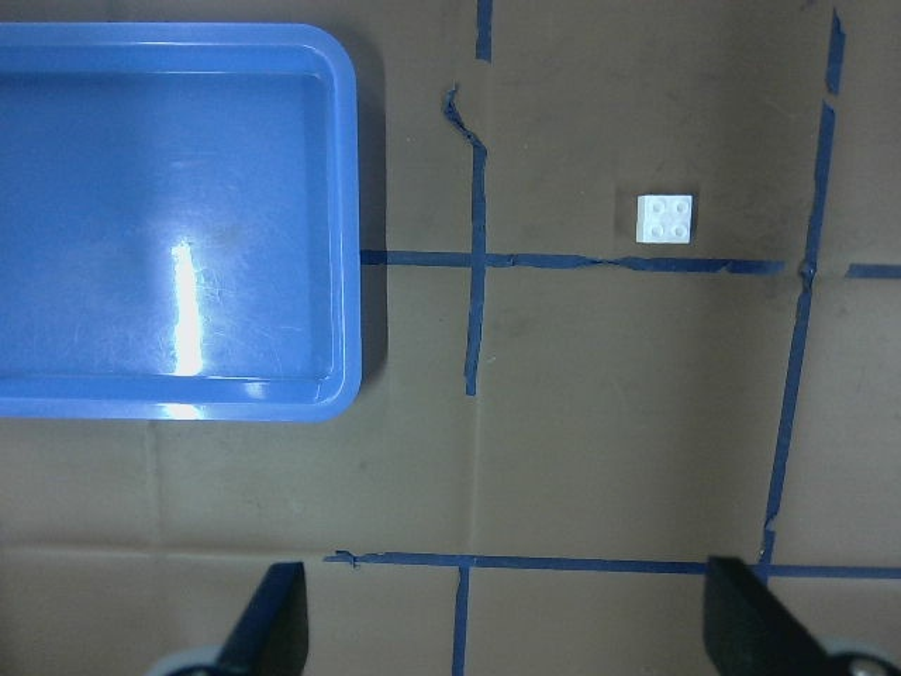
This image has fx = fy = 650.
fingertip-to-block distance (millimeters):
341
